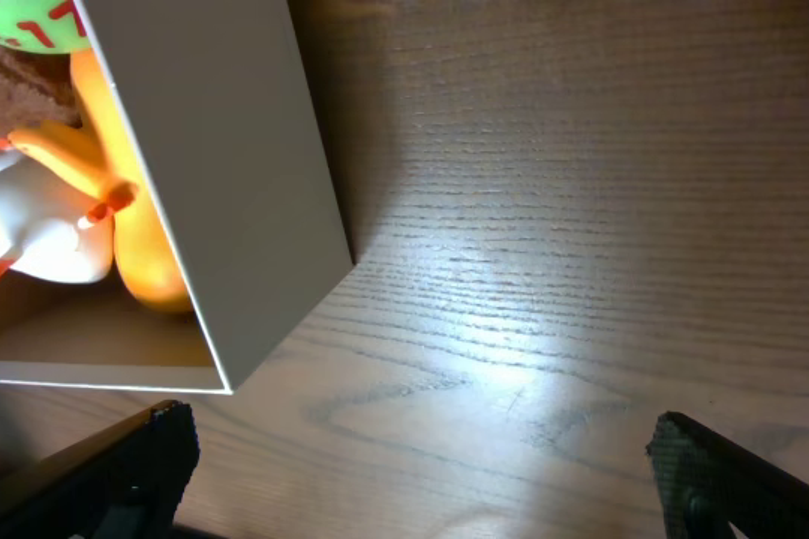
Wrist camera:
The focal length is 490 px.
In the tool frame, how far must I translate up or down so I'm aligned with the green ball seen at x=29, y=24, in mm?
For the arm to point straight at the green ball seen at x=29, y=24, its up/down shift in the gripper's frame is 77 mm up.

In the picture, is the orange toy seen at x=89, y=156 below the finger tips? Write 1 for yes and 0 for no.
0.

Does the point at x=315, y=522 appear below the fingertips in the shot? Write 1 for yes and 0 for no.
1.

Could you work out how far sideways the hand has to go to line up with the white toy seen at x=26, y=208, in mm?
From here, 155 mm left.

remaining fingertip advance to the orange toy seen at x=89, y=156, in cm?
The orange toy seen at x=89, y=156 is 11.4 cm ahead.

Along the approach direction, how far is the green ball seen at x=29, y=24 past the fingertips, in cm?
It's 8.4 cm.

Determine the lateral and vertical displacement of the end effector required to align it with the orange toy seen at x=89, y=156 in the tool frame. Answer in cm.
The gripper should go 12.8 cm left and 3.3 cm up.

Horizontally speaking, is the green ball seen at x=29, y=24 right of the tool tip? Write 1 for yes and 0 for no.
0

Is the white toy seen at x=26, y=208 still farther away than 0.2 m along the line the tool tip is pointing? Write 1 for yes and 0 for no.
0

